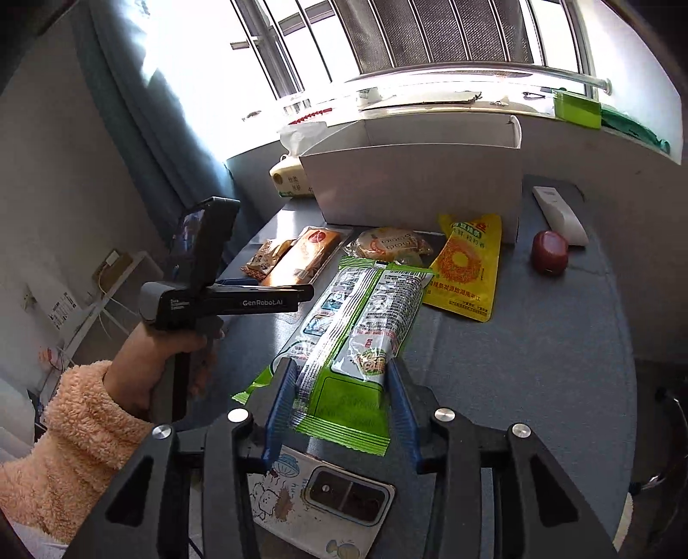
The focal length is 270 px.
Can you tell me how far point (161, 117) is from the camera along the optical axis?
428mm

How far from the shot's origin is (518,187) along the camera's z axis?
0.209m

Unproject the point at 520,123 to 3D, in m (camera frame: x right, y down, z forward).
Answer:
(0.312, -0.299, 0.300)

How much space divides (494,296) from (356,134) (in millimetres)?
376

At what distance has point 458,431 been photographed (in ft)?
0.213

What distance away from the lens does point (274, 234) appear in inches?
17.59

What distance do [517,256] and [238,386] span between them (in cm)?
34.0

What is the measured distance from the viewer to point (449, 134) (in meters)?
0.361

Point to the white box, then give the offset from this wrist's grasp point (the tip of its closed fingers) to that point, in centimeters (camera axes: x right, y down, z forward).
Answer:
(413, 185), offset (8.4, -16.5, 14.8)

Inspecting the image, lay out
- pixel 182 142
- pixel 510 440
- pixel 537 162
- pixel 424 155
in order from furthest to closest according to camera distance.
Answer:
pixel 182 142, pixel 537 162, pixel 424 155, pixel 510 440

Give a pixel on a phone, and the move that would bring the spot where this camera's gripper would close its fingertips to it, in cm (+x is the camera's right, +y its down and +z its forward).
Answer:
(318, 499), offset (-1.6, 11.0, 2.1)

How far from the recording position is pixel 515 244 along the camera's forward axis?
26.1 cm

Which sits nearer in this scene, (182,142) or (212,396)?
(212,396)

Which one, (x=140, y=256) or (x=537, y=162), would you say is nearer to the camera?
(x=537, y=162)

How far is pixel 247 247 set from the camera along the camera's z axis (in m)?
0.449

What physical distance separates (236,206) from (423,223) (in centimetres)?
22.1

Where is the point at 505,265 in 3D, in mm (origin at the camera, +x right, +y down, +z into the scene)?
(184, -35, 250)

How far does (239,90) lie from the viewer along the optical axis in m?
0.679

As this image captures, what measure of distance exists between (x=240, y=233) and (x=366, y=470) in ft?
2.318
